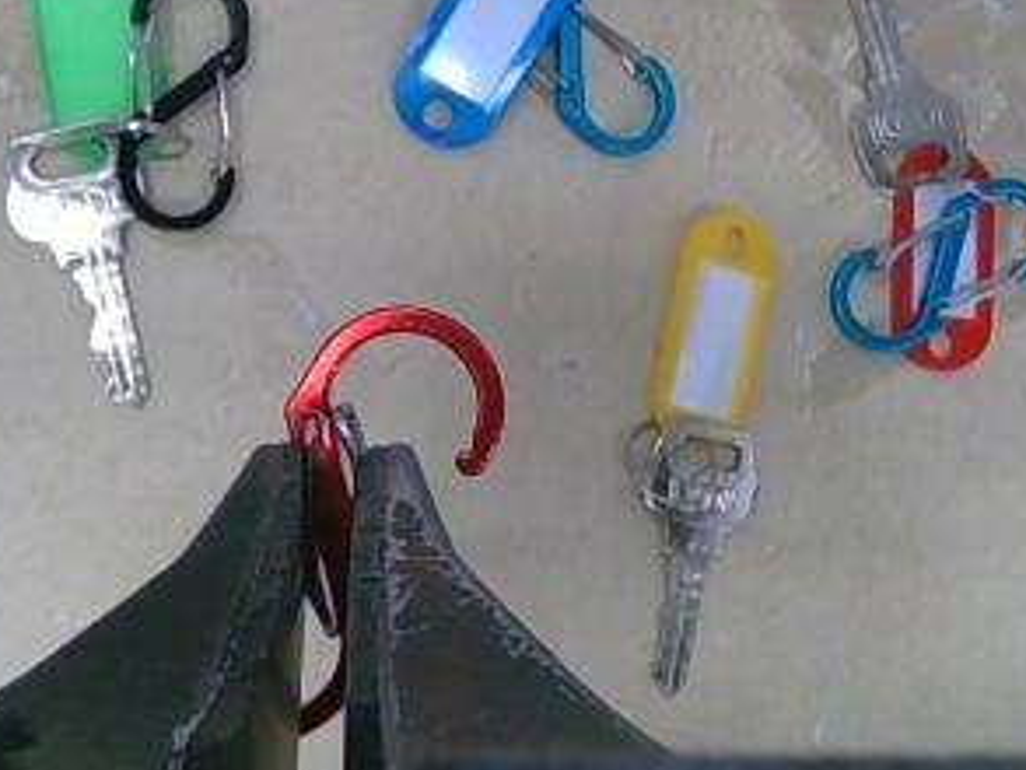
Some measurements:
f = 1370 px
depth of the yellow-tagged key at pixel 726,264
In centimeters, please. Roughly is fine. 28 centimeters
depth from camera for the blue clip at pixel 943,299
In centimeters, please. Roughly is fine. 28 centimeters
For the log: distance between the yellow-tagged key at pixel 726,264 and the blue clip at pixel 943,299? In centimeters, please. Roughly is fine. 5 centimeters
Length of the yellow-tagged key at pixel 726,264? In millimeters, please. 43 millimeters
